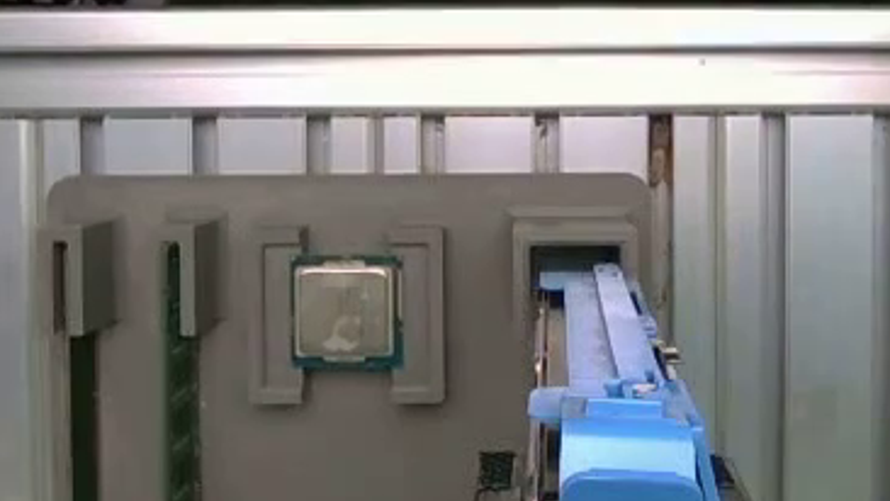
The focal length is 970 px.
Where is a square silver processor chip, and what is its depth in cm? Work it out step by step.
Pixel: (346, 295)
Edges: (345, 259), (345, 366)
Apparent size = 366 - 259 = 107 px
Actual size ≈ 3.6 cm
Distance from the camera = focal length * actual size / apparent size = 970 * 3.6 / 107 = 32.6 cm
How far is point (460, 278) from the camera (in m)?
0.327
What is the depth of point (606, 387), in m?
0.159
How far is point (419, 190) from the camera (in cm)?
32.8
